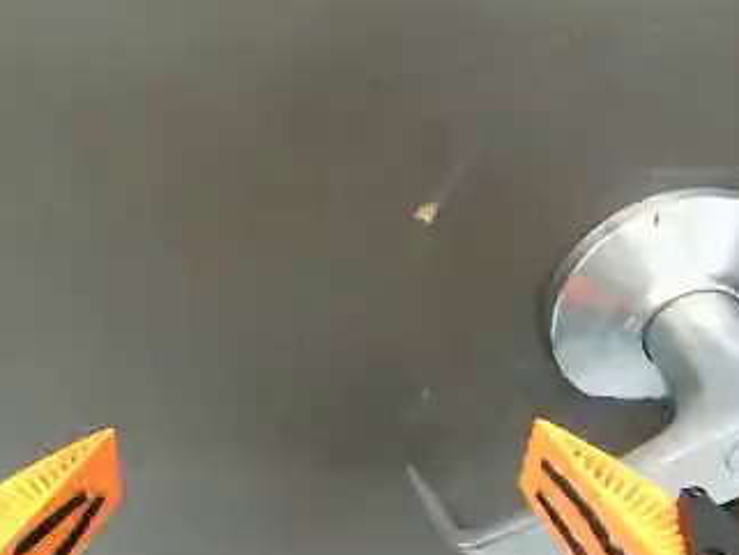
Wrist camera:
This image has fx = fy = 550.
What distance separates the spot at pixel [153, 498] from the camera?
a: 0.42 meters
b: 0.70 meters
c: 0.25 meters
c: 0.25 meters
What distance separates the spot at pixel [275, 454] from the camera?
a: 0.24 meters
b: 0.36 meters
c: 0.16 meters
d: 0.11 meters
a: 0.24 meters
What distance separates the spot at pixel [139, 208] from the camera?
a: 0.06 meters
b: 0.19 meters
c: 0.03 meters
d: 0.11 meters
b: 0.19 meters
